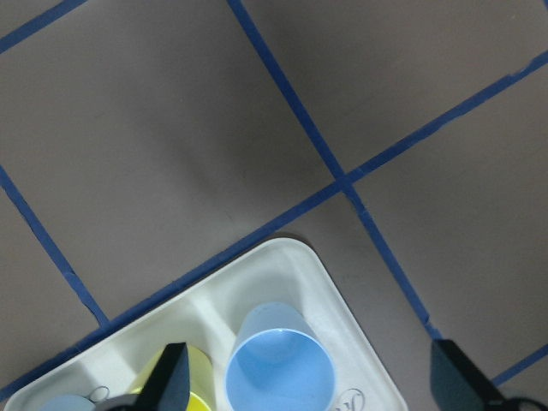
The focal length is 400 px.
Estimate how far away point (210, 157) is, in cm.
32.7
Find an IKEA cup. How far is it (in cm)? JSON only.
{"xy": [280, 368], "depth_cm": 32.5}
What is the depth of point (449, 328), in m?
0.358
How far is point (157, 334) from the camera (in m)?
0.335
